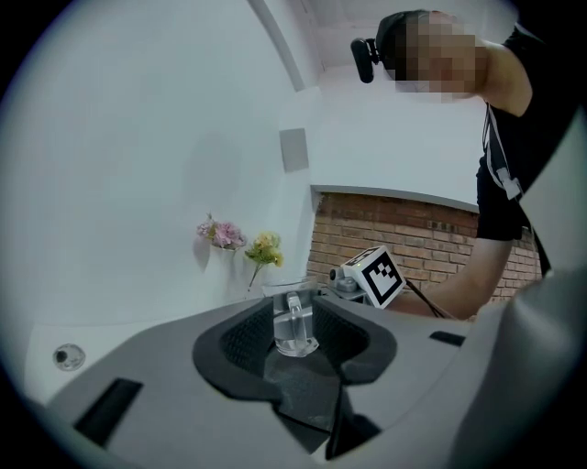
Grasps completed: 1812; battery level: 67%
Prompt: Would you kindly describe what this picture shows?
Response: A clear cup with a handle sits between the dark jaws of a gripper, with pink and yellow flowers by a white wall, a brick wall, and a person in a black shirt wearing a head-mounted device beside a black-and-white marker.

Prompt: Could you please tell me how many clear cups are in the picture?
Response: There is one clear cup in the picture.

Prompt: How far back from the lens is point (205, 296), in cm? Just the number.
Response: 33.8

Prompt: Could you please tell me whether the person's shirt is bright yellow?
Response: No, the person's shirt is black.

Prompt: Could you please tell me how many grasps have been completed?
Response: 1812 grasps have been completed.

